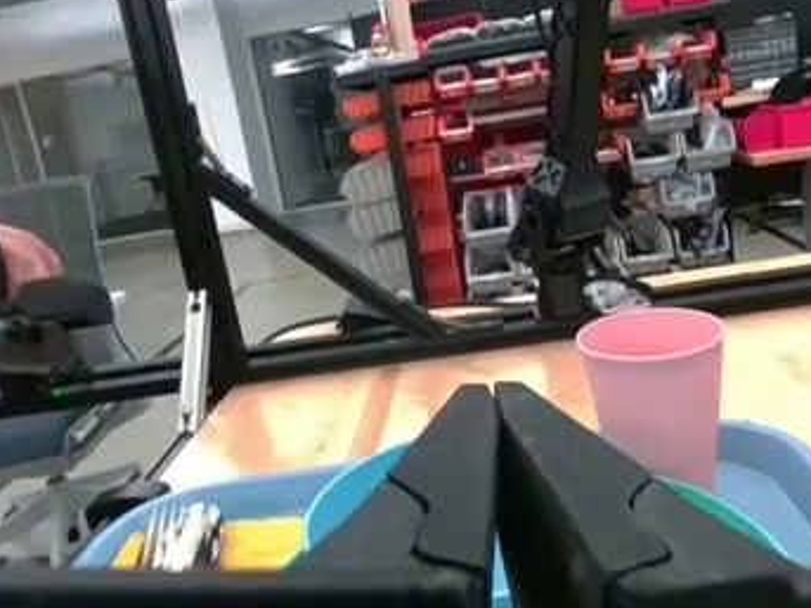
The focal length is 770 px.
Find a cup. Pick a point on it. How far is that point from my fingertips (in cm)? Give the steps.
Where the fingertips would meet: pixel (486, 410), depth ≈ 10.9 cm
Cup: pixel (670, 370), depth ≈ 39.9 cm
Ahead = object depth − fingertip depth = 39.9 − 10.9 = 29.0 cm
Right of the fingertips ≈ 12.4 cm
Down from the fingertips ≈ 2.9 cm
Total distance = √(ahead² + right² + down²) = √(29.0² + 12.4² + 2.9²) = 31.7 cm
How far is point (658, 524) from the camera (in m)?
0.065
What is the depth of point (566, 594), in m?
0.070
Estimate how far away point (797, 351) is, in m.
0.640
